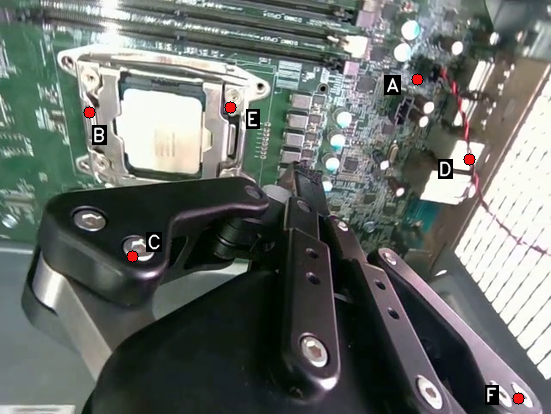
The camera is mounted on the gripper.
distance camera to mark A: 17.3 centimeters
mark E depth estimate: 17.4 centimeters
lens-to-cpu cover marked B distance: 17.1 centimeters
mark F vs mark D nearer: mark F
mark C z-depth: 6.9 centimeters
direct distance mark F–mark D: 9.8 centimeters
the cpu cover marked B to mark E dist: 7.1 centimeters
